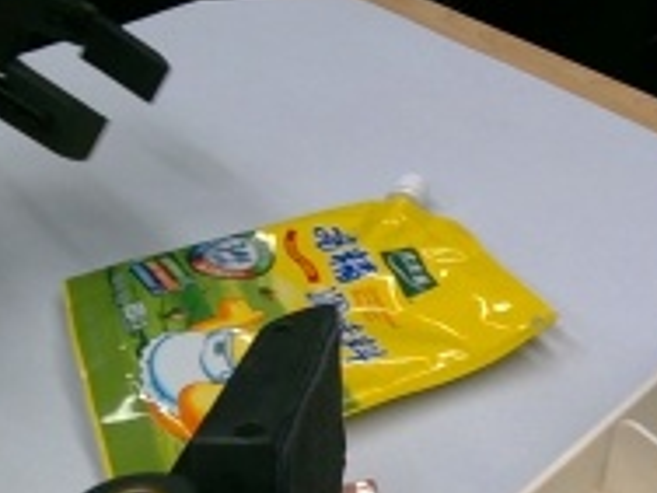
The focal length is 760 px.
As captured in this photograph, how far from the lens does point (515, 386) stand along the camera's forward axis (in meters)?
0.331

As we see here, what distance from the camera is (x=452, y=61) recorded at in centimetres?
58.6

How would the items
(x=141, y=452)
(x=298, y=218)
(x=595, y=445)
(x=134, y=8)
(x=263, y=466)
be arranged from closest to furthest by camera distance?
(x=263, y=466), (x=595, y=445), (x=141, y=452), (x=298, y=218), (x=134, y=8)

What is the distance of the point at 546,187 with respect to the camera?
45.0 centimetres

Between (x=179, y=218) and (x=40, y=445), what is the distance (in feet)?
0.522

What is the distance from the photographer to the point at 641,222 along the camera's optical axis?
16.43 inches

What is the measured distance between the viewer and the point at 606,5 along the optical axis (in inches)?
63.84

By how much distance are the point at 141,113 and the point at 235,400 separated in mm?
494

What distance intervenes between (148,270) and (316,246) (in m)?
0.083

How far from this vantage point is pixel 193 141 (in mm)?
514

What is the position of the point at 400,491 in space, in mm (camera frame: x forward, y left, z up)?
(295, -28, -97)

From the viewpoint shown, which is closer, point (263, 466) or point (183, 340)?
point (263, 466)

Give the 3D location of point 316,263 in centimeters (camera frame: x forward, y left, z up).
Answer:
(39.0, 0.5, -0.9)

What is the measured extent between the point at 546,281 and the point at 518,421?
94 mm

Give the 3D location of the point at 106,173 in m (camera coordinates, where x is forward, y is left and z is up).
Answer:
(0.490, 0.132, 0.043)

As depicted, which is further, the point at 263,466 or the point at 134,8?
the point at 134,8

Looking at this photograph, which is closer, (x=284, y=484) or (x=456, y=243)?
(x=284, y=484)

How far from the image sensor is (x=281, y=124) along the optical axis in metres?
0.527

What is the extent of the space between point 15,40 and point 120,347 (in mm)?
151

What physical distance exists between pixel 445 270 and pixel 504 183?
102mm

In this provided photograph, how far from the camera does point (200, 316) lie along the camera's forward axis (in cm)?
35.1

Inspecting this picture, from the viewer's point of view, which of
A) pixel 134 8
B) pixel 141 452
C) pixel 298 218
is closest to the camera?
pixel 141 452

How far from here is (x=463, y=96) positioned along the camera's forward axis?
543 mm
